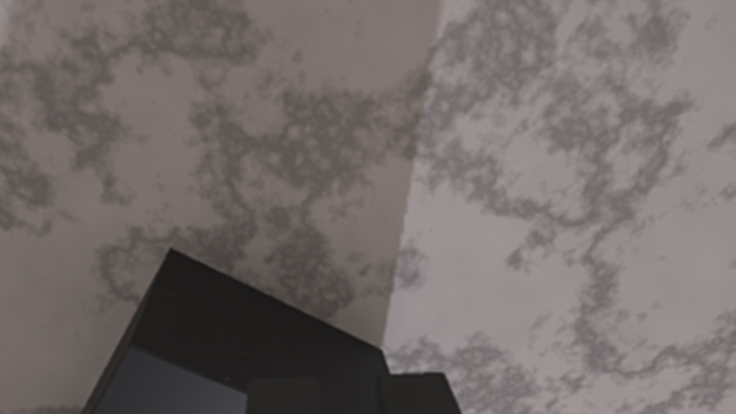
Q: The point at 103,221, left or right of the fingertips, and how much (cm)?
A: 8.2 cm to the left, approximately.
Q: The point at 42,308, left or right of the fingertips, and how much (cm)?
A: 11.4 cm to the left, approximately.
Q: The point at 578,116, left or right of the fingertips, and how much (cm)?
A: 9.6 cm to the right, approximately.
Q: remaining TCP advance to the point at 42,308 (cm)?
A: 9.3 cm forward.
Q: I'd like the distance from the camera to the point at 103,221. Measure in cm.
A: The camera is 17.7 cm from the point at 103,221.
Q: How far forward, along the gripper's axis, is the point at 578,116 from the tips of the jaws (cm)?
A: 10.2 cm more.
